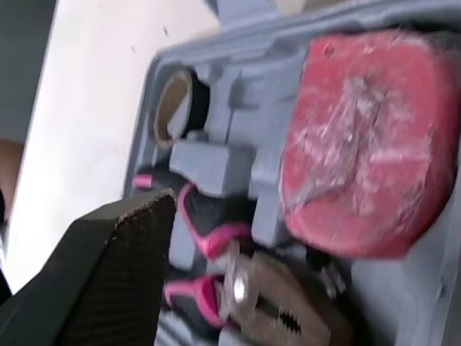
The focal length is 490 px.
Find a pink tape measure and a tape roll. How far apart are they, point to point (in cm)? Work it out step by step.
Pink tape measure: pixel (365, 139), depth ≈ 11.6 cm
Tape roll: pixel (174, 104), depth ≈ 23.5 cm
Gap across the image ≈ 7.9 cm
Depth gap = 23.5 − 11.6 = 11.9 cm
Total distance = √(gap across the image² + depth gap²) = √(7.9² + 11.9²) = 14.3 cm
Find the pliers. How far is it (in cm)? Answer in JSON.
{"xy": [271, 321], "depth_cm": 14.0}
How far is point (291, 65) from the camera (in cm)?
16.6
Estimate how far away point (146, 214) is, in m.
0.086
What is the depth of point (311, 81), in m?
0.132
